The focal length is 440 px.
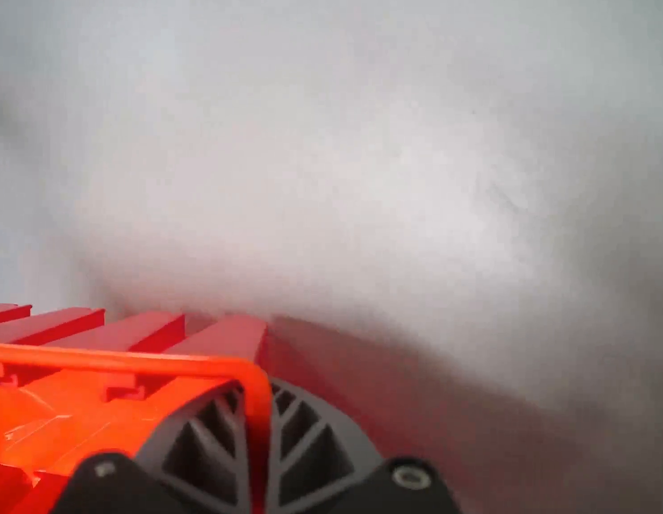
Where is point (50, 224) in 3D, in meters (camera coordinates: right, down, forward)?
(-0.175, -0.021, 0.246)

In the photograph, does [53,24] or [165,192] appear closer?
[165,192]

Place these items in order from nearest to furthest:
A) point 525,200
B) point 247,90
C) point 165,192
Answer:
point 525,200, point 247,90, point 165,192

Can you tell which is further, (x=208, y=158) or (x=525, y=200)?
(x=208, y=158)

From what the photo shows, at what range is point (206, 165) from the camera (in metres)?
0.183

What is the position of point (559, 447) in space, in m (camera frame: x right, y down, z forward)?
(0.067, 0.054, 0.124)

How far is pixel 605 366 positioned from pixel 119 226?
212 mm

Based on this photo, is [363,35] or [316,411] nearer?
[316,411]

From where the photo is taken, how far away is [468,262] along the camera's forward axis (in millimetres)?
136

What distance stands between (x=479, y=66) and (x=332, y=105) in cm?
4.9

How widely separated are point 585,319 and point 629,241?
24 mm

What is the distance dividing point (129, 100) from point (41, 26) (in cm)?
12.5

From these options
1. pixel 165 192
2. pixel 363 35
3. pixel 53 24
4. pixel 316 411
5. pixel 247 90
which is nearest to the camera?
pixel 316 411

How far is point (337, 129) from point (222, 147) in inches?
2.10

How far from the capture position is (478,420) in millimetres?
135

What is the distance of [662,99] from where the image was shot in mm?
110

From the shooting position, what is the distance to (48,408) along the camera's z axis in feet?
0.589

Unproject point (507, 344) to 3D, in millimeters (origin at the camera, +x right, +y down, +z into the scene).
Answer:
(52, 25, 131)

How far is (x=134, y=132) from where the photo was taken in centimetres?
20.5

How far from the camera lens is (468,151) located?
0.134m

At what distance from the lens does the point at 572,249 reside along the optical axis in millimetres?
123

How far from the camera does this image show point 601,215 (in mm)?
119

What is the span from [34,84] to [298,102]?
0.216m
